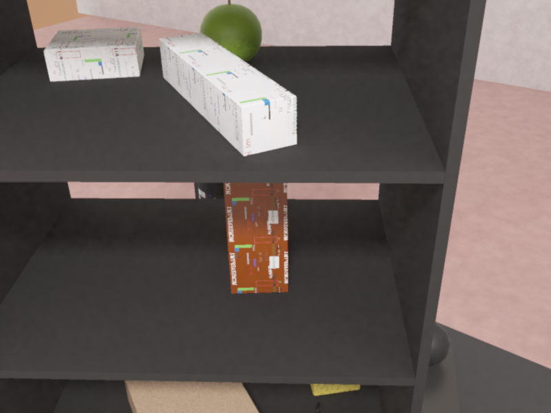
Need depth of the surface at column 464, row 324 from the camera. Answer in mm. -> 1964 mm
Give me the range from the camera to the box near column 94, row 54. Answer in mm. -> 561 mm
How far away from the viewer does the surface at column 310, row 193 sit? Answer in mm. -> 2717 mm
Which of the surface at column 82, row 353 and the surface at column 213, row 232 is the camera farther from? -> the surface at column 213, row 232
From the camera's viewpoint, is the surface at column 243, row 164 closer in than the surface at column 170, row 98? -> yes
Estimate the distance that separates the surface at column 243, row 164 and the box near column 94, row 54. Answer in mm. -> 237 mm
